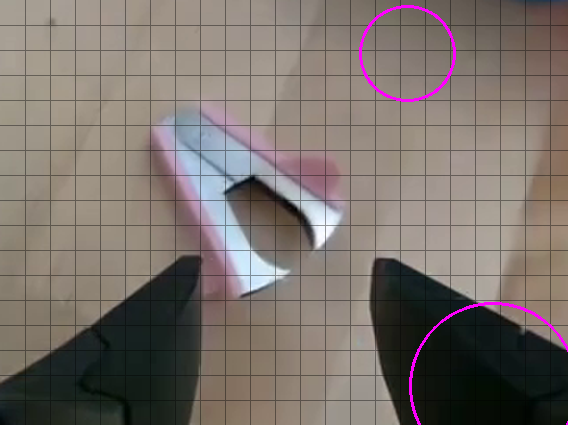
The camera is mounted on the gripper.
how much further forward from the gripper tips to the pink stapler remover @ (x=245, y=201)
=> 6.4 centimetres.
